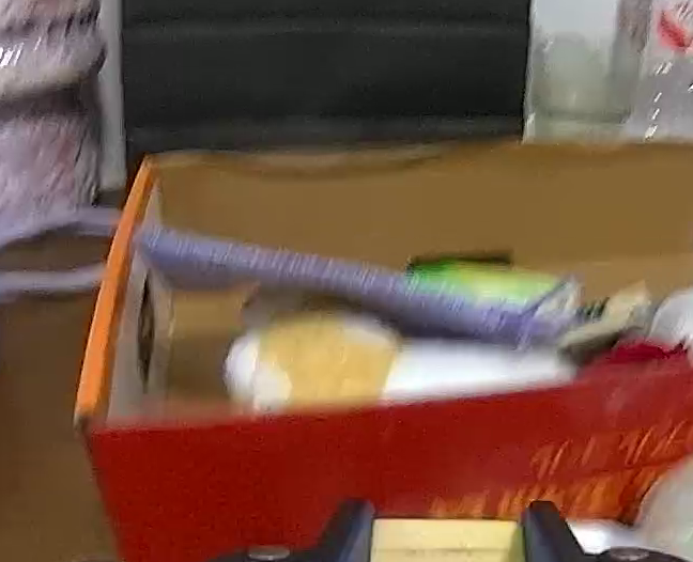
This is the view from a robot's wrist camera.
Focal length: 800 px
Query: Let me know the depth of the red cardboard box at (458, 449). Tell me briefly.
Result: Depth: 207 mm.
Query: What's the distance from my viewpoint to the yellow-and-white plush at (327, 360)? Answer in a sentence.
Result: The yellow-and-white plush at (327, 360) sits about 245 mm away.
Query: How far does the point at (656, 268) lie from the point of view of this shot? Tell me briefly.
Result: Estimated at 440 mm.
Query: Please report the distance between the lens and the point at (474, 220). Tell me briefly.
Result: Maybe 433 mm.
Query: Is the point at (198, 402) further away from the camera than the point at (178, 77)?
Result: No.
